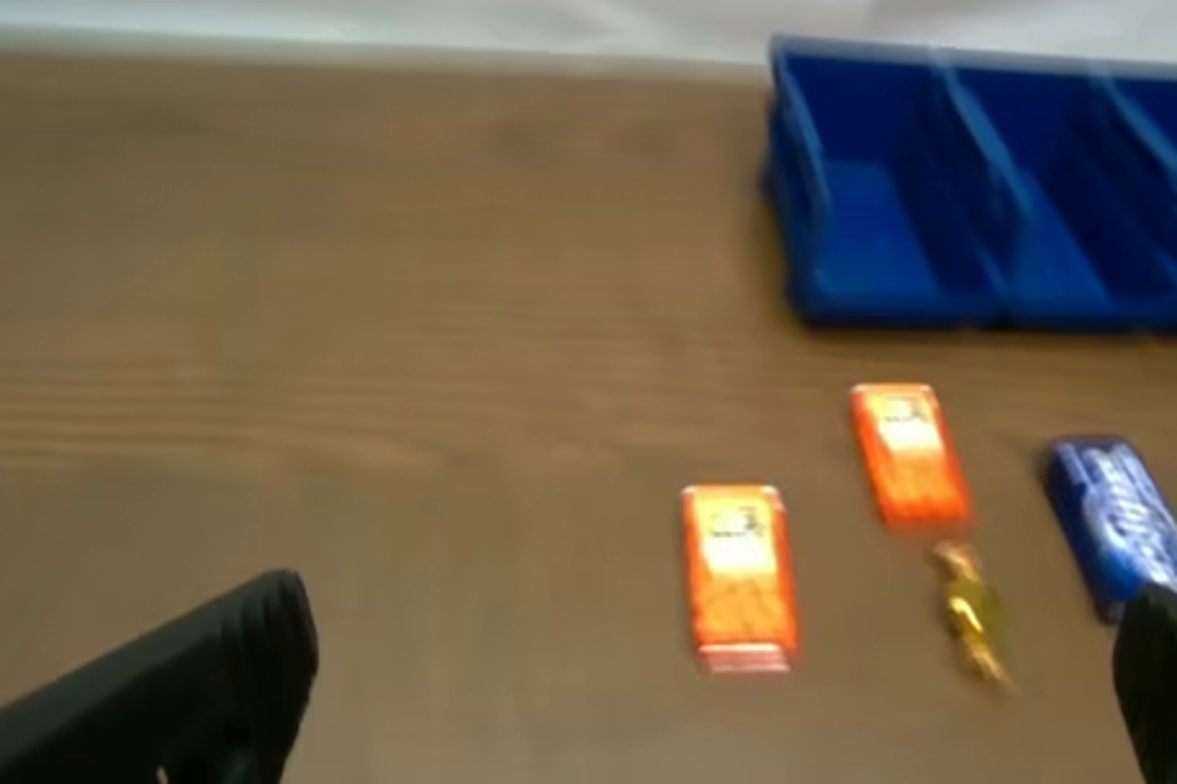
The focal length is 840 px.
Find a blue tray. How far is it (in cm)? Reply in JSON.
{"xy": [1008, 191], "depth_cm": 39.2}
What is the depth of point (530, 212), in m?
0.47
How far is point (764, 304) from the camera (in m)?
0.44
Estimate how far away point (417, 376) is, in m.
0.38
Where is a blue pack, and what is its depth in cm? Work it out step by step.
Position in the image: (1121, 530)
Endpoints: (1073, 547), (1165, 508)
Size in the image = √((1165 - 1073)² + (547 - 508)²) = 100 px
Actual size ≈ 4.1 cm
Depth = focal length · actual size / size in the image = 840 · 4.1 / 100 = 34.4 cm
